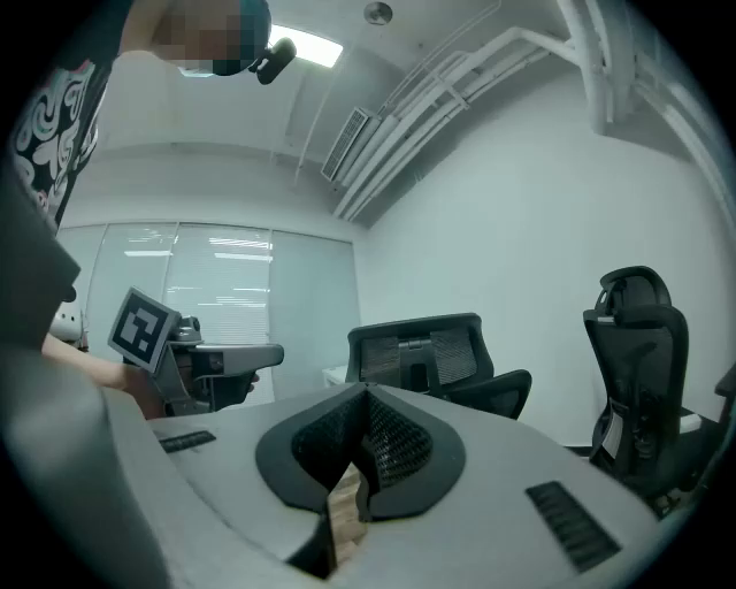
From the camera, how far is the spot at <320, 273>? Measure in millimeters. roughly 2028 millimeters
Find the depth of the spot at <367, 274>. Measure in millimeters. roughly 2395 millimeters
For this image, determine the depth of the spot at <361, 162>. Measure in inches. roughly 63.2 inches
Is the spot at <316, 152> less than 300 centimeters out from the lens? yes
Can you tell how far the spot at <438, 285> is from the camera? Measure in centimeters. roughly 152.7 centimeters
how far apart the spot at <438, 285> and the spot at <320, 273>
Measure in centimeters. roughly 133.3 centimeters
